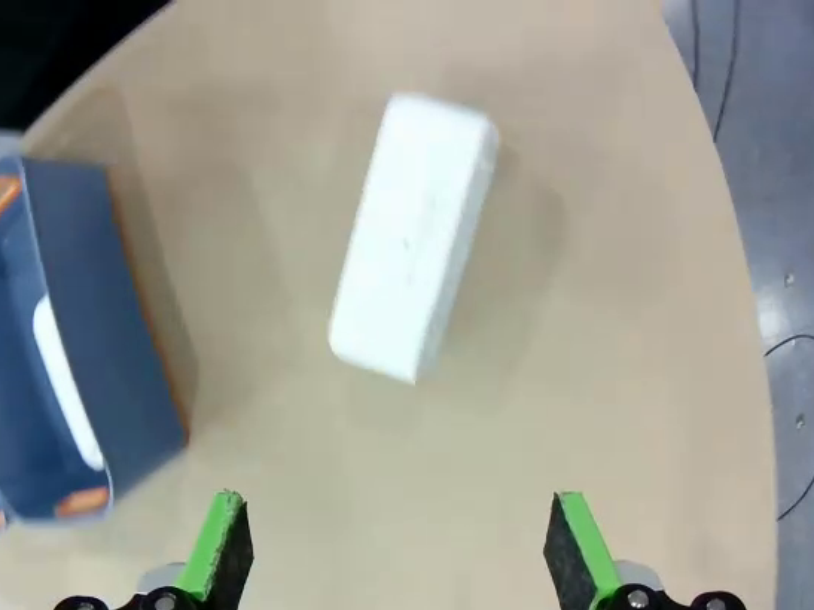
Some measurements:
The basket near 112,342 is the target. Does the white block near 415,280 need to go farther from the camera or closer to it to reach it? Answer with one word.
farther
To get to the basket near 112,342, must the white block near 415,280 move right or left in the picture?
left
